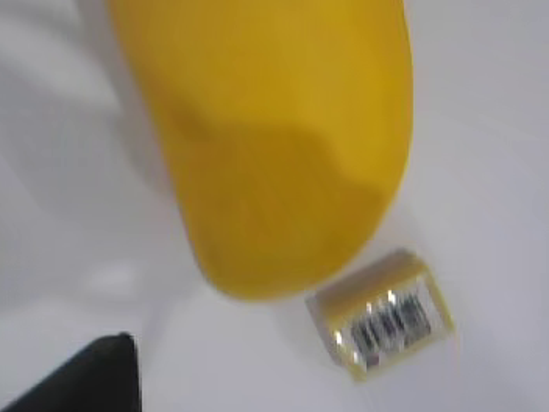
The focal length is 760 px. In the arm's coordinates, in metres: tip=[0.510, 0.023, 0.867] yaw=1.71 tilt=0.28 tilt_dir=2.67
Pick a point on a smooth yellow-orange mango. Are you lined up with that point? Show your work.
Smooth yellow-orange mango: at (256, 5)
Where the gripper would land: (313, 289)
Gap right in the picture ≈ -0.013 m
Gap up in the picture ≈ 0.062 m
Picture right, in the arm's axes = (cos(yaw), sin(yaw)) = (cos(1.71), sin(1.71)) = (-0.139, 0.990)
Picture up, in the arm's axes = (-sin(yaw), cos(yaw)) = (-0.990, -0.139)
Move = gap right × picture right + gap up × picture up = -0.013 × (-0.139, 0.990) + 0.062 × (-0.990, -0.139) = (-0.060, -0.021) m
New position = tip + move = (0.510, 0.023) + (-0.060, -0.021) = (0.450, 0.002) m
Distance to move = √((-0.060)² + (-0.021)²) = 0.064 m
Lined up (within 0.02 m)? 0.064 ≥ 0.02, so no
